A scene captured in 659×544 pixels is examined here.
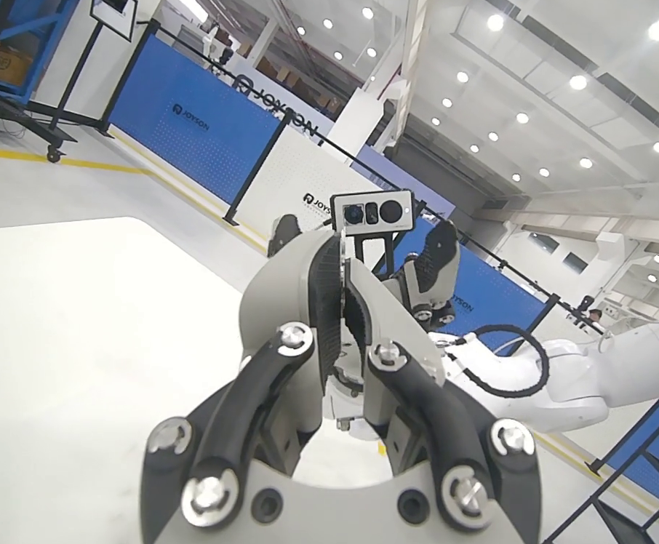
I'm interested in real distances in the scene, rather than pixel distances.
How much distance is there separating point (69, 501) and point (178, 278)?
1.273 ft

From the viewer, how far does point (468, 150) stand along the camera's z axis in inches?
252.07

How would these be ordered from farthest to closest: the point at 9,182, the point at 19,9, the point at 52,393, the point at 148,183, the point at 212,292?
the point at 148,183 → the point at 19,9 → the point at 9,182 → the point at 212,292 → the point at 52,393

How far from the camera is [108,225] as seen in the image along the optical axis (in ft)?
1.93

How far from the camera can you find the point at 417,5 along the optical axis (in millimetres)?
3687

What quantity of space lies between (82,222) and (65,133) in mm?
2921

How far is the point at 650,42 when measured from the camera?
2.64 metres

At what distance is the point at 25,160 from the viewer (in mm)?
2046

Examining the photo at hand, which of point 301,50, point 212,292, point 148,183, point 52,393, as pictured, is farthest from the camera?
point 301,50

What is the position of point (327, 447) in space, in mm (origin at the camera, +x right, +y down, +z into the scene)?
(-2, 239, 472)

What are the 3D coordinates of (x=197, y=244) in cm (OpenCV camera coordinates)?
(-97.4, -20.2, 259.9)

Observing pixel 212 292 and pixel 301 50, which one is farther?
pixel 301 50

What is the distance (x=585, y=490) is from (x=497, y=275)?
80.93 inches

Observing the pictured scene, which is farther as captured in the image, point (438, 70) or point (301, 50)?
point (301, 50)

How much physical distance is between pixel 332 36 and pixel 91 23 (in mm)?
4489

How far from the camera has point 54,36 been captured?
8.079 feet

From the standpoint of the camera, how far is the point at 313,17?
5.82 metres

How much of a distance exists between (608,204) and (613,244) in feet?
2.66

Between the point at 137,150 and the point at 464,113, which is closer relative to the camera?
the point at 137,150

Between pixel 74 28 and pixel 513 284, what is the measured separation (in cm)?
424.1

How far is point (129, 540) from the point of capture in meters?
0.25

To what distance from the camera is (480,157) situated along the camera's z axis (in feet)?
21.08

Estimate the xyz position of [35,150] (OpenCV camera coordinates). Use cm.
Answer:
(-190.2, -77.9, 221.2)
